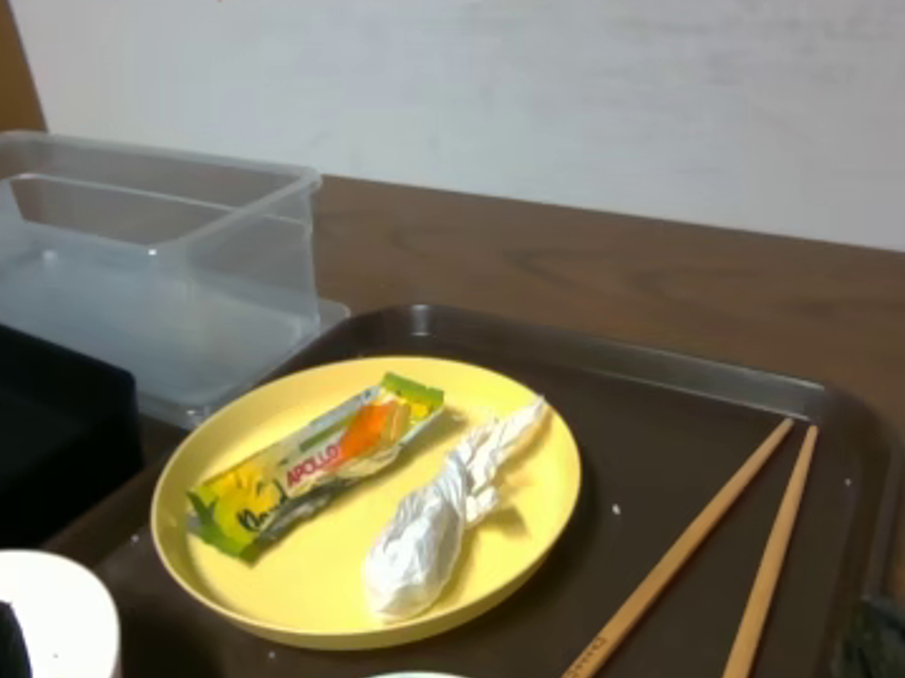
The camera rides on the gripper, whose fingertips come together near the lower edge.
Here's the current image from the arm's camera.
hmm, the round pale-yellow plate at pixel (288, 593)... left of my hand or right?
Answer: left
Moving forward 9 inches along where it's aimed, does the hand stay short of the white tissue at pixel (412, 555)?
Answer: no
aim check on the white tissue at pixel (412, 555), tolerance 2 inches
Answer: no
